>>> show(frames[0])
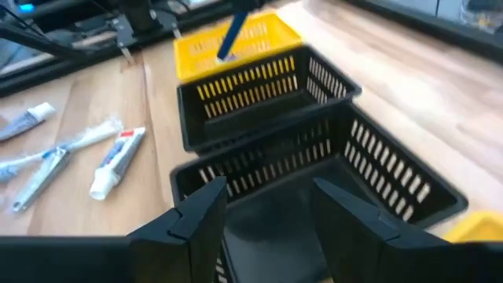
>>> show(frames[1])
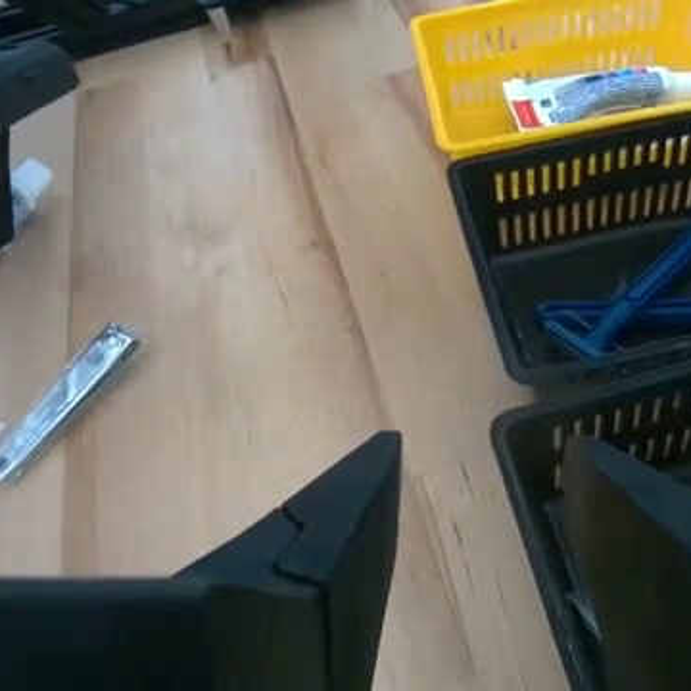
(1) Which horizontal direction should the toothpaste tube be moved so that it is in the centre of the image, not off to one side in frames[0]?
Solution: right
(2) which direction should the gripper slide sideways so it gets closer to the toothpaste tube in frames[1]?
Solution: right
